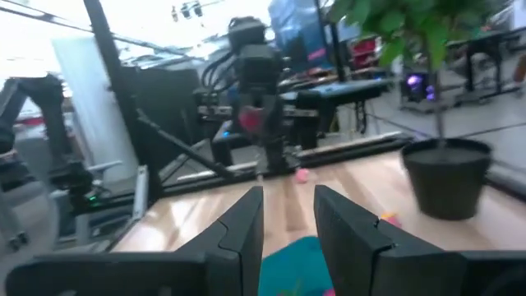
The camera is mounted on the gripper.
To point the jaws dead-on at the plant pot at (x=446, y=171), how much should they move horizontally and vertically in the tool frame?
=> In the end effector's frame, pointing the fingers straight at the plant pot at (x=446, y=171) calls for a shift of 24.3 cm right and 10.2 cm down.
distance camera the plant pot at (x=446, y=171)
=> The range from the camera to the plant pot is 36.7 cm.
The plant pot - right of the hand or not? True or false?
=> True
